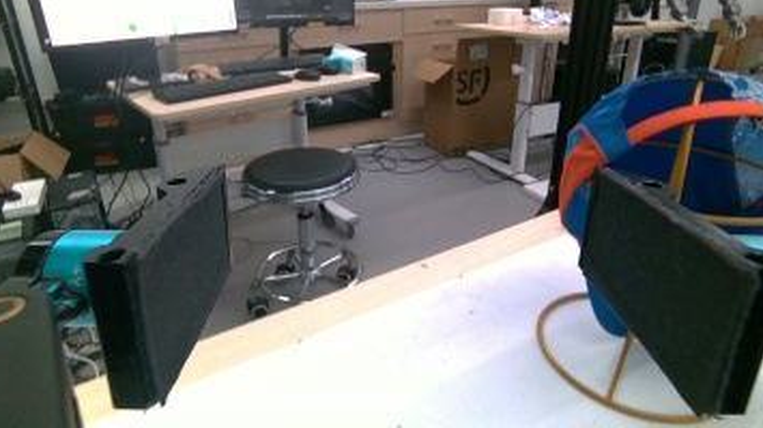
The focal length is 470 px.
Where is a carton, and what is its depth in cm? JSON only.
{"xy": [473, 82], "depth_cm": 254.4}
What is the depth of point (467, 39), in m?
2.44
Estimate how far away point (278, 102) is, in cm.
142.7
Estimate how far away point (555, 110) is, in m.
2.15
